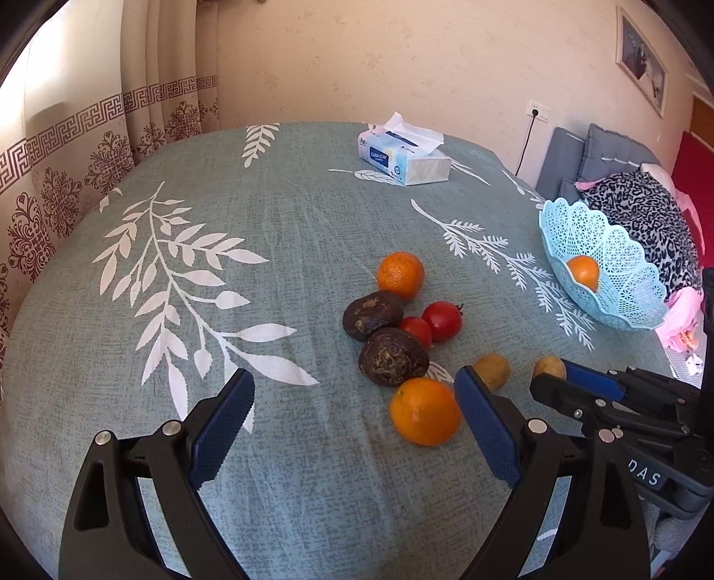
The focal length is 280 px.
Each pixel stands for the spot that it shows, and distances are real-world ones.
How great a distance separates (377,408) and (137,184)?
47.0 centimetres

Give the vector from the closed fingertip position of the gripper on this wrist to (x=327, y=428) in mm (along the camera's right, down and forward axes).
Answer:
(-15, 42, 14)

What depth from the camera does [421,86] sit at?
0.898 meters

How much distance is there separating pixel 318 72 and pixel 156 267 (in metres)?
1.033

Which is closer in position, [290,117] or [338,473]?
[338,473]

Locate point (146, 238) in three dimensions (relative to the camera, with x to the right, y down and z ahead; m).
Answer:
(-0.229, -0.062, 0.235)

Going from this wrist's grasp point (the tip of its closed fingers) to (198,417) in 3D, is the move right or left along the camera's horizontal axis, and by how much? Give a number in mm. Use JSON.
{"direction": "left", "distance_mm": 51}

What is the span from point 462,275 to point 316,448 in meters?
0.194

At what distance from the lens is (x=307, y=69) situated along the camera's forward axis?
0.792 m

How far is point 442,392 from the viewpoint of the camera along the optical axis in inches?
5.28

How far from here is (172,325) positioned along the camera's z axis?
0.176m

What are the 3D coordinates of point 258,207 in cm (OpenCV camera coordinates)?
(-10.7, -9.8, 28.5)

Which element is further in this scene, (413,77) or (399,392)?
(413,77)

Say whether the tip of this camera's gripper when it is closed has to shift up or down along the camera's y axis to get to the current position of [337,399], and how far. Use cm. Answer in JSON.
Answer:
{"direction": "down", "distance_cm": 2.8}

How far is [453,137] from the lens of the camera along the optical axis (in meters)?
0.513

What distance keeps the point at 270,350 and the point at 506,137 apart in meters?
1.509

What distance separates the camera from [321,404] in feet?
0.506

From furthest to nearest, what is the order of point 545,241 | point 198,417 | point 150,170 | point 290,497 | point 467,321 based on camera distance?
1. point 150,170
2. point 545,241
3. point 467,321
4. point 290,497
5. point 198,417

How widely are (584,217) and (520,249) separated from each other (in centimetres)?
14.0

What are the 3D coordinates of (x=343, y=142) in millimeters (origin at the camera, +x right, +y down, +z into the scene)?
(-19, -268, 434)

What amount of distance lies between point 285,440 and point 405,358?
82 mm

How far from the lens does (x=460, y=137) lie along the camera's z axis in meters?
1.086

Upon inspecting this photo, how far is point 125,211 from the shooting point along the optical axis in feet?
0.861

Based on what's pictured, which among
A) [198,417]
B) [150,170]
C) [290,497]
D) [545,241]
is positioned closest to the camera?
[198,417]

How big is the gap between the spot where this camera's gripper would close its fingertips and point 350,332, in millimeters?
45

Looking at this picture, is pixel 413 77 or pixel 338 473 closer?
pixel 338 473

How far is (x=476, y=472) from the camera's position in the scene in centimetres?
12.5
